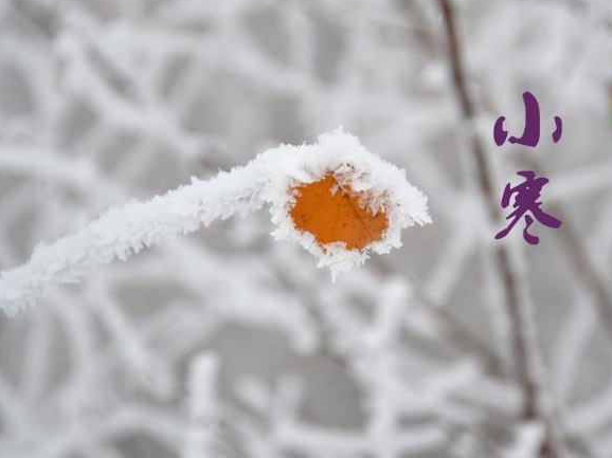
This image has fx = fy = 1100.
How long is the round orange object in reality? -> 20 mm.
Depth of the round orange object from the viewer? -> Estimated at 234 mm.
